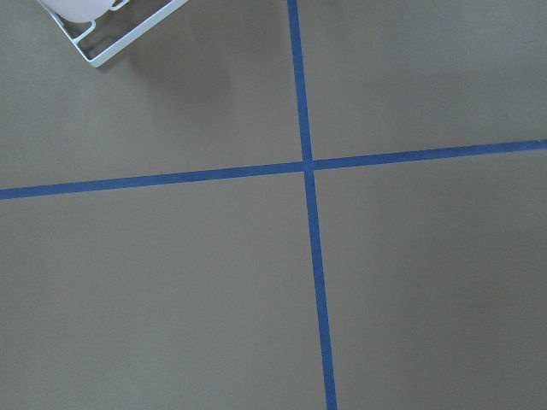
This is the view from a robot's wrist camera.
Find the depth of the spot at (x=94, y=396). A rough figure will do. about 38 centimetres
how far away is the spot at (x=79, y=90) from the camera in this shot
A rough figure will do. about 39 centimetres
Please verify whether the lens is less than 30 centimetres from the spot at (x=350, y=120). no
